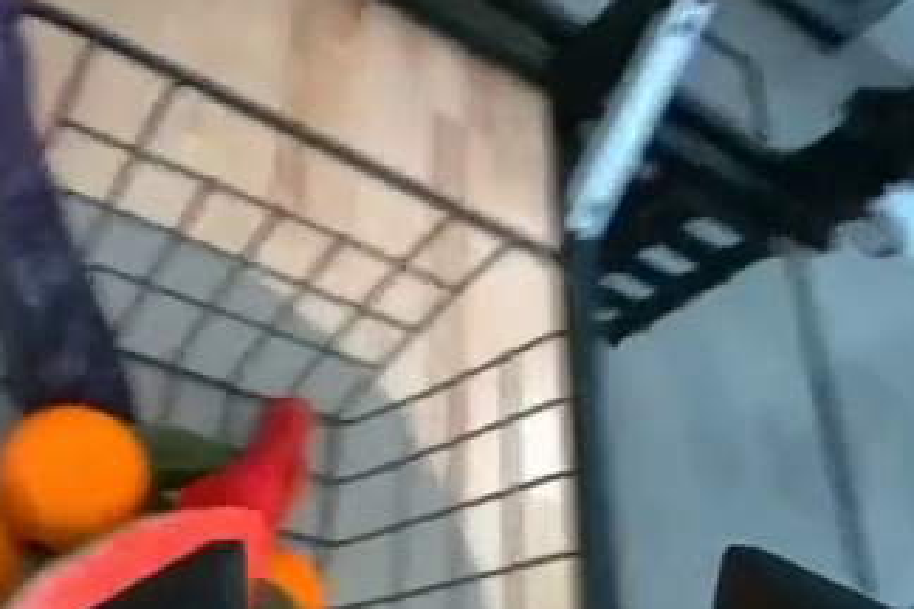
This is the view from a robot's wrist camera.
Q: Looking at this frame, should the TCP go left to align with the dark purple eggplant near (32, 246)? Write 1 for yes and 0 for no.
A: 1
